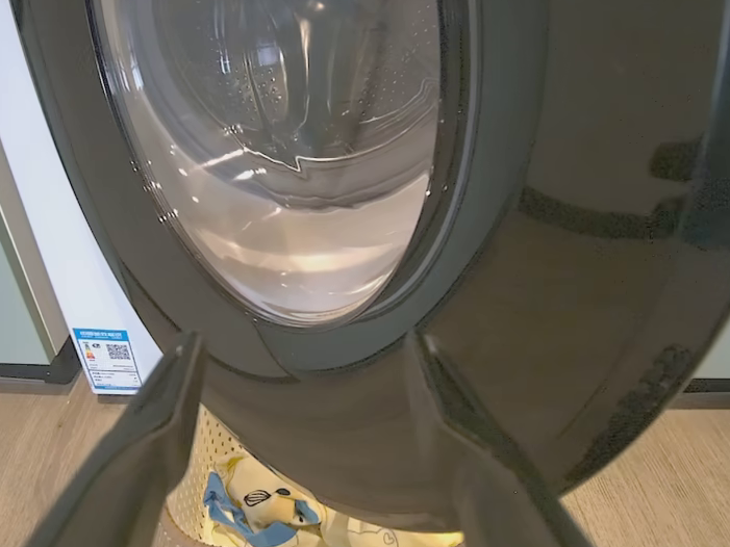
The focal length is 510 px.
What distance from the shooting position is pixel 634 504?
0.62m

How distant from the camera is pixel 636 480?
64.8 centimetres

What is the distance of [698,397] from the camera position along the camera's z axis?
2.467 ft

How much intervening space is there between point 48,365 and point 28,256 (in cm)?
19.3

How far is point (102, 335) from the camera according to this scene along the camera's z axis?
590 mm

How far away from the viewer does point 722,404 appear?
0.76 meters

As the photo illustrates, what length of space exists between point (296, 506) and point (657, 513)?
42.4 centimetres

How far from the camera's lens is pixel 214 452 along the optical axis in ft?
1.79

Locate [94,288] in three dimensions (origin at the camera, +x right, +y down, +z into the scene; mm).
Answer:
(-301, 17, 544)

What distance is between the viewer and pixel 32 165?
452 mm

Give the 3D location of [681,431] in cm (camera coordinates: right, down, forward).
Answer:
(42.1, 21.1, 72.0)

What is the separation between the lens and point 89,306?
22.02 inches

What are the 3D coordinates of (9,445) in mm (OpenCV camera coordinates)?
(-464, 228, 621)

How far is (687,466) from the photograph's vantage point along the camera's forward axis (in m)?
0.67
